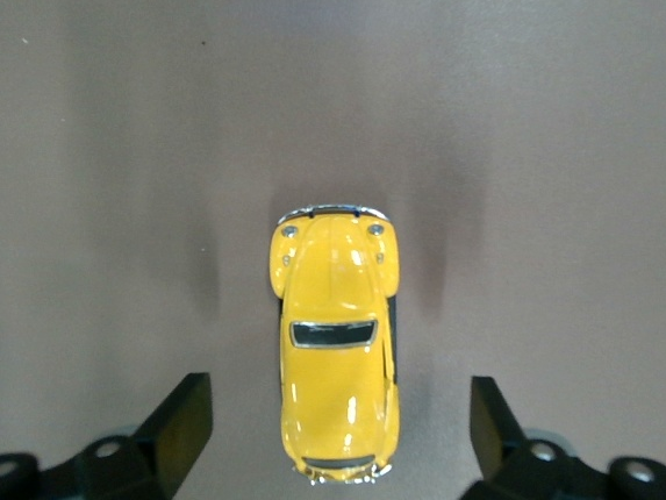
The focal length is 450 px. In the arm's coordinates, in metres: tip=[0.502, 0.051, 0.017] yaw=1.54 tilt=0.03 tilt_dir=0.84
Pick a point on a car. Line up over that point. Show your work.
Car: at (335, 338)
Where the gripper would land: (345, 386)
Error right in the picture ≈ -0.002 m
Error up in the picture ≈ 0.022 m
Picture right, in the arm's axes = (cos(yaw), sin(yaw)) = (cos(1.54), sin(1.54)) = (0.031, 1.000)
Picture up, in the arm's axes = (-sin(yaw), cos(yaw)) = (-1.000, 0.031)
Move = error right · picture right + error up · picture up = -0.002 · (0.031, 1.000) + 0.022 · (-1.000, 0.031) = (-0.022, -0.001) m
New position = tip + move = (0.502, 0.051) + (-0.022, -0.001) = (0.480, 0.050) m
Length of the move = √((-0.022)² + (-0.001)²) = 0.022 m
Lined up to begin with (within 0.02 m)? 0.022 ≥ 0.02, so no
